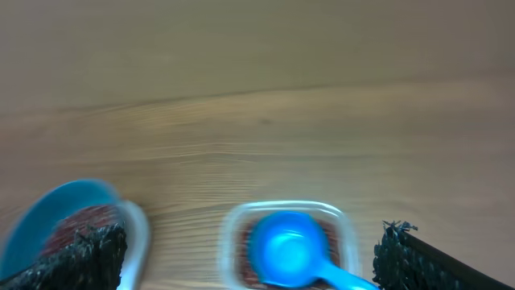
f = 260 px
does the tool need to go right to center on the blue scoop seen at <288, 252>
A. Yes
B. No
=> A. Yes
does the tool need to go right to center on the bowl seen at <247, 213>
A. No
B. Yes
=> A. No
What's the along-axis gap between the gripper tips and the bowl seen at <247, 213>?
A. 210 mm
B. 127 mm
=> A. 210 mm
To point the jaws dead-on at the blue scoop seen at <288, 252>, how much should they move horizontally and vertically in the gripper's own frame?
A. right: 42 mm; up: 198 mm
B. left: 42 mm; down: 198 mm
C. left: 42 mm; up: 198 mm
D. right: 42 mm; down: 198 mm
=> D. right: 42 mm; down: 198 mm
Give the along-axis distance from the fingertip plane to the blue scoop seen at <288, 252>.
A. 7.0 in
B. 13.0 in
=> A. 7.0 in
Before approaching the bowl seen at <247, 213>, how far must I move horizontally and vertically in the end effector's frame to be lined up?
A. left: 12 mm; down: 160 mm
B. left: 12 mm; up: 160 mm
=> A. left: 12 mm; down: 160 mm
